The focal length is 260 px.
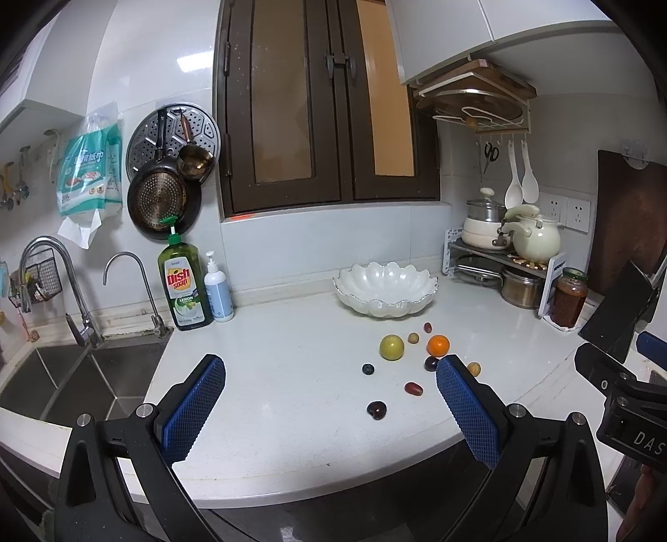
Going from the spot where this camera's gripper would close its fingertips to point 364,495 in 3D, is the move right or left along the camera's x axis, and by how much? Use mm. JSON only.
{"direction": "right", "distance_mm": 50}

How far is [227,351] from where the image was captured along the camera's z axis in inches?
20.61

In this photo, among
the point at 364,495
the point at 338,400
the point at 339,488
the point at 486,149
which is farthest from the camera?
the point at 486,149

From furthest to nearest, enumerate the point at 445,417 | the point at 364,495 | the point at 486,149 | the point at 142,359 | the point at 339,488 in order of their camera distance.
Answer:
the point at 486,149, the point at 142,359, the point at 445,417, the point at 364,495, the point at 339,488

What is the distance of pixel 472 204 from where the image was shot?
0.695m

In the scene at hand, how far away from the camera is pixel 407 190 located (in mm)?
847

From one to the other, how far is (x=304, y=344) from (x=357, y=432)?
0.252 metres

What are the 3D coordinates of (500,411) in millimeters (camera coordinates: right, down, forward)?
(58, 44, 66)

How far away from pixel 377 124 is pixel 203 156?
0.569m

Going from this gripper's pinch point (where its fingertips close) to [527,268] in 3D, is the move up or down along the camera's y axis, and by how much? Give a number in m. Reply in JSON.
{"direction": "up", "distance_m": 0.074}

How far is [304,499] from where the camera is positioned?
0.244 metres

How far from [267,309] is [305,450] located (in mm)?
461

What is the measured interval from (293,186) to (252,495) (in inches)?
29.99

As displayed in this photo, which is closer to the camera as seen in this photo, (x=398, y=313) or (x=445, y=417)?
(x=445, y=417)

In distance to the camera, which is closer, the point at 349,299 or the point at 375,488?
the point at 375,488

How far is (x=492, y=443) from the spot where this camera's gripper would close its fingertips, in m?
0.091

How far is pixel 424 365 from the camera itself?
44.5 cm

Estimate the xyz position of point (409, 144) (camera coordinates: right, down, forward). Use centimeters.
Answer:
(28.7, -50.6, 80.5)

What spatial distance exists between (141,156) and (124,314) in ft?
1.612

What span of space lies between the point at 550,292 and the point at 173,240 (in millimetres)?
994

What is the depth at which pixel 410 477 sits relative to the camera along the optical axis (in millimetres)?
292

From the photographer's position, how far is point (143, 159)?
1.669ft

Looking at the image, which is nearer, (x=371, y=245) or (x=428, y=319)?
(x=428, y=319)

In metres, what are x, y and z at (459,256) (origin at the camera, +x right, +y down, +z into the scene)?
(0.471, -0.100, 0.853)

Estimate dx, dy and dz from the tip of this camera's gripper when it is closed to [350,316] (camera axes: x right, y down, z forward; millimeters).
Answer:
(51, 49, 516)

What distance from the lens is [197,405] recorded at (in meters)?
0.081

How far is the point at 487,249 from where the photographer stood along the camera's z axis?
0.676 meters
